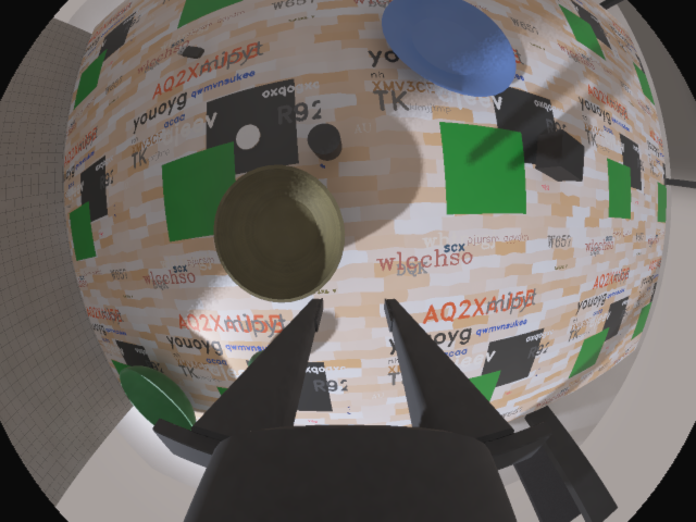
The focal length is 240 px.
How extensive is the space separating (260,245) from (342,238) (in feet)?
0.29

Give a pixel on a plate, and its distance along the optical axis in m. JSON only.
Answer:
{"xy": [450, 45], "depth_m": 0.159}

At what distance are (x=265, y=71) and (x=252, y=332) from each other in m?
0.28

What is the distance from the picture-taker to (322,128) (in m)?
0.17

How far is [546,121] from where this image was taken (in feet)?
0.58

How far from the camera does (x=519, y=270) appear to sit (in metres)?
0.22

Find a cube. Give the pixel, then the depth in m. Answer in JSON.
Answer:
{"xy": [560, 157], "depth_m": 0.151}

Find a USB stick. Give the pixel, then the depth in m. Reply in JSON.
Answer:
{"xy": [191, 51], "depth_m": 0.156}

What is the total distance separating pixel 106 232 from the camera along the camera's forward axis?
0.719 feet

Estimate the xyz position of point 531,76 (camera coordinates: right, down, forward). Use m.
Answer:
(0.220, -0.221, 0.162)

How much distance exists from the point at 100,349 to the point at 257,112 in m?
0.58

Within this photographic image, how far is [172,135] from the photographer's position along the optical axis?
0.19 meters

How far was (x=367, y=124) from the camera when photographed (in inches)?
7.52

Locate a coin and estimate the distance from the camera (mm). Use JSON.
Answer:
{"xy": [248, 137], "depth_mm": 193}

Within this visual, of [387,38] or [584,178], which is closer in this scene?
[387,38]

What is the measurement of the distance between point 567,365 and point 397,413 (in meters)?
0.32

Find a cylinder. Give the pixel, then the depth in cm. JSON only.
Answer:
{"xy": [325, 141], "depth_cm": 16.8}

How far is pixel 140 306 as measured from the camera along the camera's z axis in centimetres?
24.6

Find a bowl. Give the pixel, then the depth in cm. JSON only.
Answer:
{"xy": [278, 234], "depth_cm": 21.4}

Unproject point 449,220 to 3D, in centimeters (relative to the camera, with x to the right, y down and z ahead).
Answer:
(9.7, -3.9, 21.2)

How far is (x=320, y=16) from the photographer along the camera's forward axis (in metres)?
0.16

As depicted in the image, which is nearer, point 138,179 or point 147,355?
point 138,179

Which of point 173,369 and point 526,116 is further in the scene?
point 173,369
